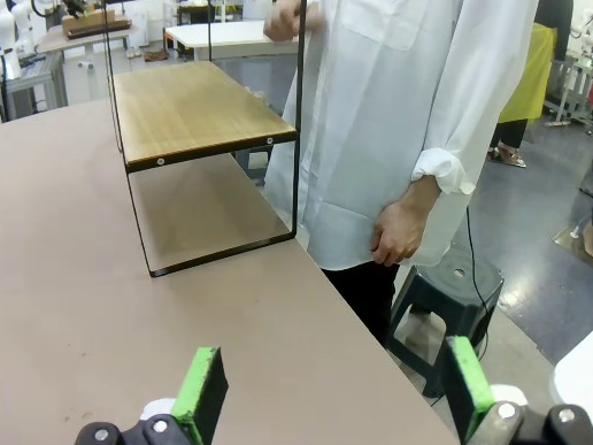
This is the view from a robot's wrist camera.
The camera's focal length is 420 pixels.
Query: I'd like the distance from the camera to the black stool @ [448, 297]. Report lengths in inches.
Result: Approx. 46.2 inches
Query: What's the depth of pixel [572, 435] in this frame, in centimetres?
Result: Approx. 7.2 centimetres
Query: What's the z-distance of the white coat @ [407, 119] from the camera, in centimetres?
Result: Approx. 62.8 centimetres
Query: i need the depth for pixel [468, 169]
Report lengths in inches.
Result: Approx. 25.1 inches
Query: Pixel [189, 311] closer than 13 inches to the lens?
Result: No
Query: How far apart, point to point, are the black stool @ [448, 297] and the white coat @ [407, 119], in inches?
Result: Approx. 28.6 inches
